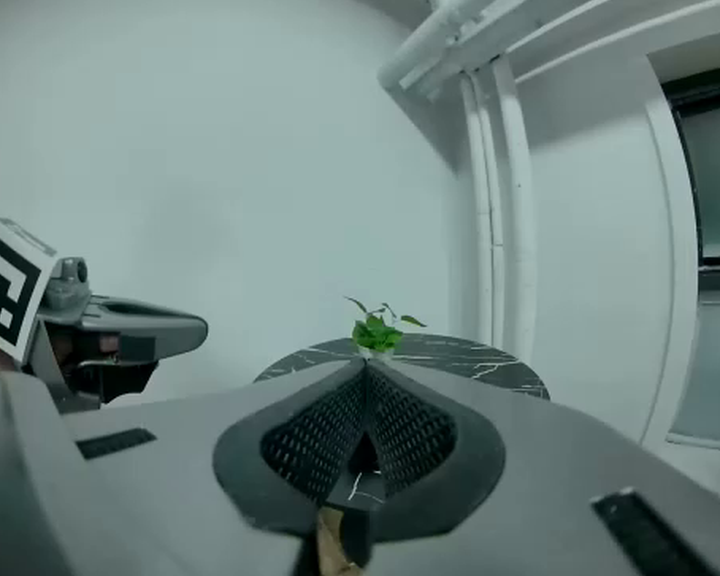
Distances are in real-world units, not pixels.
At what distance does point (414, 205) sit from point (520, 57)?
944 millimetres

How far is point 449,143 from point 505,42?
0.661 m

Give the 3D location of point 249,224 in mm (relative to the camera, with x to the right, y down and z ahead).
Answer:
(-396, -217, 794)

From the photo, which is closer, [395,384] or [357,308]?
[395,384]

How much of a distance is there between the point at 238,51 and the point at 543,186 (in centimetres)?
144.3

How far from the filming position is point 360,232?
1016 mm

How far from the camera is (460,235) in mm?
1255

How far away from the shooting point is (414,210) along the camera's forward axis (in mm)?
1143

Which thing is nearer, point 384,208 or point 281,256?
point 281,256

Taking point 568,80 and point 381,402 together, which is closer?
point 381,402

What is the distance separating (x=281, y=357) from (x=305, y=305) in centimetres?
22.2

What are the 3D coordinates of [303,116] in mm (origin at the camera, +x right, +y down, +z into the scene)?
(-242, -697, 821)

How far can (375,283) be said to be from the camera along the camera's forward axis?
1.076 m

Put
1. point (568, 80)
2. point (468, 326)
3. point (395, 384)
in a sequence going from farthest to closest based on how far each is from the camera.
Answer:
point (468, 326), point (568, 80), point (395, 384)

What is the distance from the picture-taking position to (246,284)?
0.816m

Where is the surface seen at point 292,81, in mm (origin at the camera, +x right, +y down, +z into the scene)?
(-299, -855, 768)

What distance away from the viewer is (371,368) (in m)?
0.109

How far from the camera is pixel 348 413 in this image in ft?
0.342

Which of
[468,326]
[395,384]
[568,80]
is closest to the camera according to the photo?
[395,384]

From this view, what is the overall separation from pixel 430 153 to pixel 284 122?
80.1 cm

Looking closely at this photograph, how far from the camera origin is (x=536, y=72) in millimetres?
683

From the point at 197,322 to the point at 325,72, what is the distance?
1193mm

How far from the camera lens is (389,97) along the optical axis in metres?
1.001
